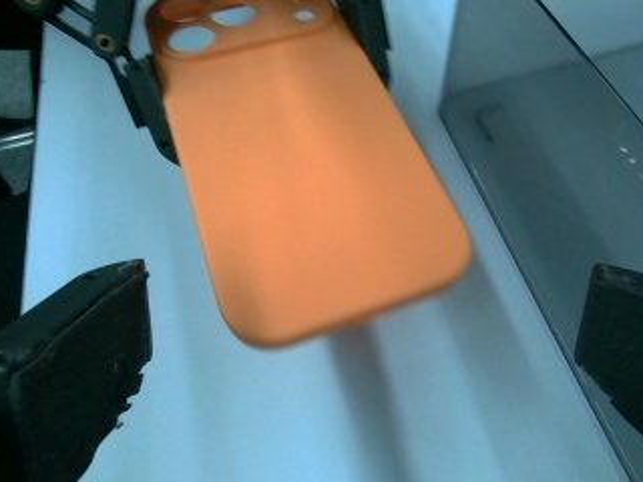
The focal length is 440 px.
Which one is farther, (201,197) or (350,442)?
(350,442)

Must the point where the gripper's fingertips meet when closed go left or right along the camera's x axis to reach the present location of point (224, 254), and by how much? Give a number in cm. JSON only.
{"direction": "left", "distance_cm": 3.5}

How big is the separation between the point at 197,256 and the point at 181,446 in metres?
0.085

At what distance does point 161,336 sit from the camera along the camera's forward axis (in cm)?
19.7

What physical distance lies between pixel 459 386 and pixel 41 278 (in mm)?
204

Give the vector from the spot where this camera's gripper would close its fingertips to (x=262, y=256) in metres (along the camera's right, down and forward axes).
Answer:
(-0.025, -0.002, 0.010)

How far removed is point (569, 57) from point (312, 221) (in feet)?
0.294

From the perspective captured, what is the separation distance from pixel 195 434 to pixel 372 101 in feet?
0.478

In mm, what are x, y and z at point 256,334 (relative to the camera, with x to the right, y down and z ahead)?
(-17, 24, 113)

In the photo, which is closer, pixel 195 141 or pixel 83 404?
pixel 83 404

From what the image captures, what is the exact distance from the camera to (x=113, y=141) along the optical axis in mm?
256

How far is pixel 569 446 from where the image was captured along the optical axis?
0.162 metres

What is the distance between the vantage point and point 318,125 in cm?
14.4

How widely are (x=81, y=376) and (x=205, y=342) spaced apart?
5.30 inches

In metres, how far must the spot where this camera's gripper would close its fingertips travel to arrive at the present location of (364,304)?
0.012

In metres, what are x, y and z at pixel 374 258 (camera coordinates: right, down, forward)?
(0.015, 0.005, 0.122)

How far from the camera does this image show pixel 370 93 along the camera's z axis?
5.96 inches

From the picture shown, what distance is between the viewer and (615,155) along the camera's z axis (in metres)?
0.123

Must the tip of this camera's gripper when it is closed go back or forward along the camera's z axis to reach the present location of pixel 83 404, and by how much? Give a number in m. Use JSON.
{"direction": "back", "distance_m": 0.050}

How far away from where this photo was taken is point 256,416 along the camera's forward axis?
17.7cm

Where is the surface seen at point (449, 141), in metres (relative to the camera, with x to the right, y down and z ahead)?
(0.068, -0.053, 0.233)

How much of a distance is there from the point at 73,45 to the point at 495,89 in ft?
0.934

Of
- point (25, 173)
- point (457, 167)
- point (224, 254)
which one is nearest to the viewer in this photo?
point (224, 254)

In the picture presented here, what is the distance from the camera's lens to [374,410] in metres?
0.174

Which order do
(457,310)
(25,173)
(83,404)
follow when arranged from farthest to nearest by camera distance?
(25,173), (457,310), (83,404)

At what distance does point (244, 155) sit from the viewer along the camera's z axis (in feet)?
0.453

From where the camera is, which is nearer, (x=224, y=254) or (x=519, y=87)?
(x=224, y=254)
